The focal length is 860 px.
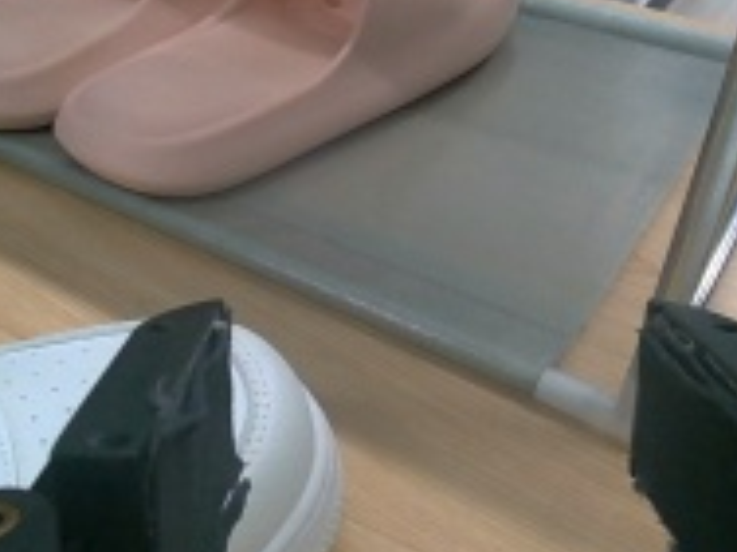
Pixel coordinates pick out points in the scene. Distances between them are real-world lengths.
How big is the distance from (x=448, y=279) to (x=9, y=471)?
17.5 cm

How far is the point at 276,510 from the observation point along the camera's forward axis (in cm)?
19.5

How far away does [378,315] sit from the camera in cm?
28.9

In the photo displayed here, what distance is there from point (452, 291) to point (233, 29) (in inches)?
6.90

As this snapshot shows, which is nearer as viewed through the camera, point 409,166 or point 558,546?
point 558,546

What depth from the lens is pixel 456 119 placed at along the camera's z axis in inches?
15.26

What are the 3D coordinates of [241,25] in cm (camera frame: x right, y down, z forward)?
(-5.8, -11.5, 39.6)

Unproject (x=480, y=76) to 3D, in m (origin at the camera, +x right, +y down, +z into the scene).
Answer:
(0.054, -0.096, 0.417)

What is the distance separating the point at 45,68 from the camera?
368 millimetres

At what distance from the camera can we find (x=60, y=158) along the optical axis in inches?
14.17

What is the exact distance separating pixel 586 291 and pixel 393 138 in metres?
0.119

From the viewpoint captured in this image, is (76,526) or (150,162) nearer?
(76,526)

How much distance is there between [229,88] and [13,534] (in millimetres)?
305

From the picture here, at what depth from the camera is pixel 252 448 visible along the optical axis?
19.1cm

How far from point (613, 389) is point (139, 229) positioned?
7.38 inches

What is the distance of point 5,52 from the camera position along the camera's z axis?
37.3cm

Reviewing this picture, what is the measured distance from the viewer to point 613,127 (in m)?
0.383

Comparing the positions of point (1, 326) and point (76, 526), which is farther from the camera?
point (1, 326)

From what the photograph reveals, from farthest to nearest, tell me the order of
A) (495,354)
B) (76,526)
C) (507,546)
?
(495,354), (507,546), (76,526)

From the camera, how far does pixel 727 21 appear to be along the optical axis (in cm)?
188.4

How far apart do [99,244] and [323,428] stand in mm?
152

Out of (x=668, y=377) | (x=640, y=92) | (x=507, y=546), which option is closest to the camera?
(x=668, y=377)

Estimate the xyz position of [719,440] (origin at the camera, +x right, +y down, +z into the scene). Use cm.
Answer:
(3.4, 1.6, 8.2)
